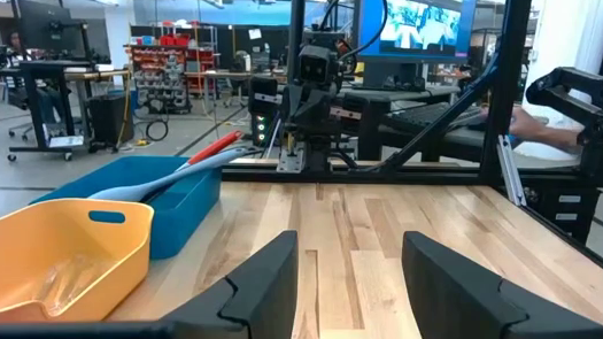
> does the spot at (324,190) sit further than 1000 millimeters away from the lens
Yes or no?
no
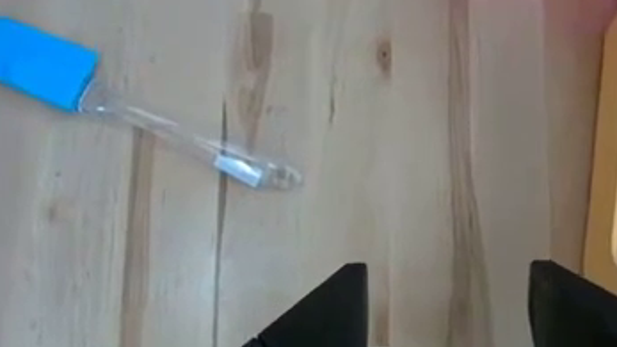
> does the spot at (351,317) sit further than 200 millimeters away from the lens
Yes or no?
no
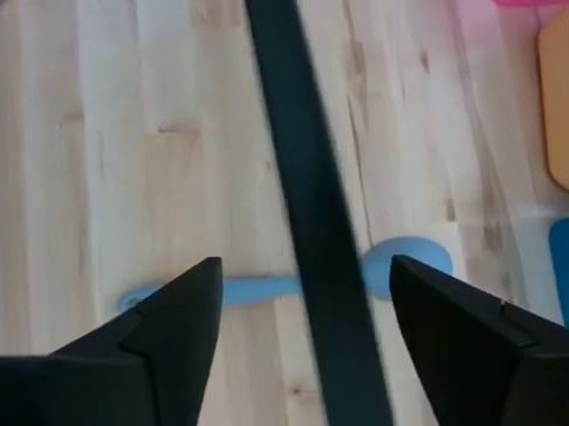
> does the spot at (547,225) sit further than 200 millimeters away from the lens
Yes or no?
yes
